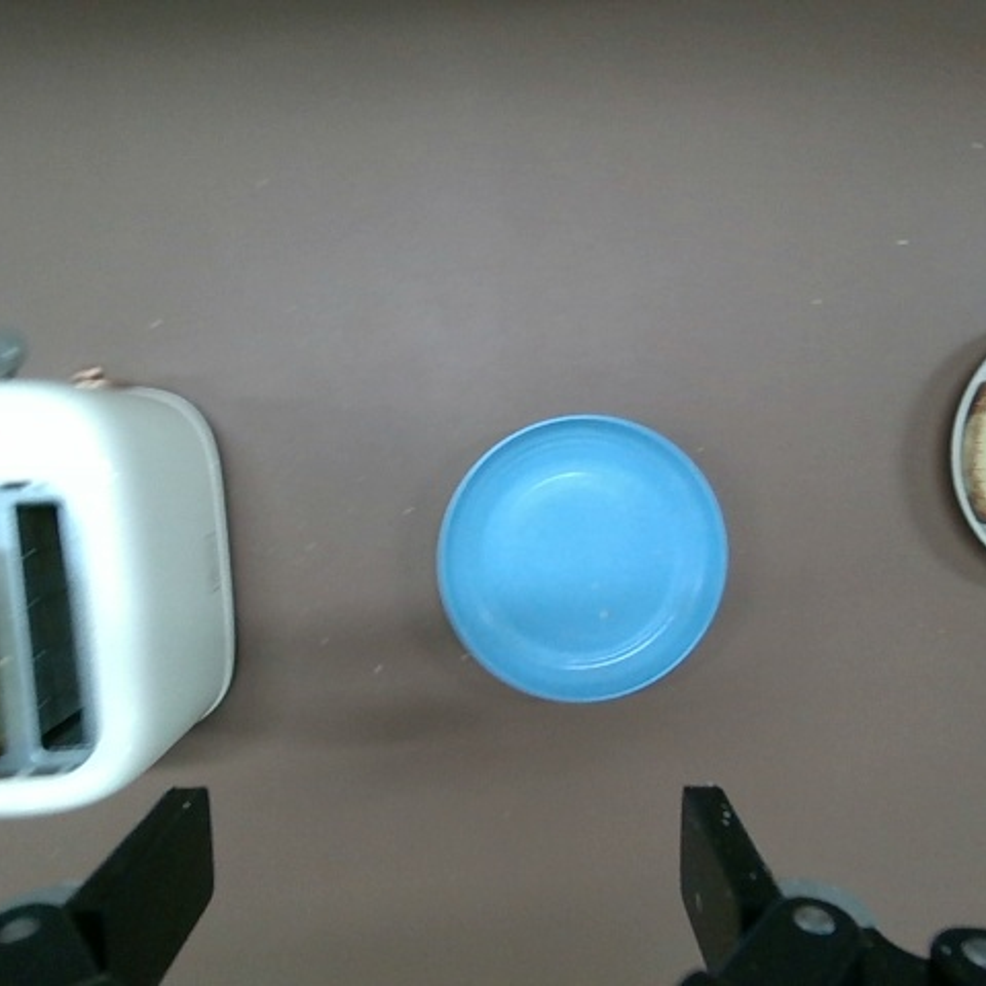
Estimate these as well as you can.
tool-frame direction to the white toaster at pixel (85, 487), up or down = up
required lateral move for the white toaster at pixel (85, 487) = left
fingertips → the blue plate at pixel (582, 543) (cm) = 40
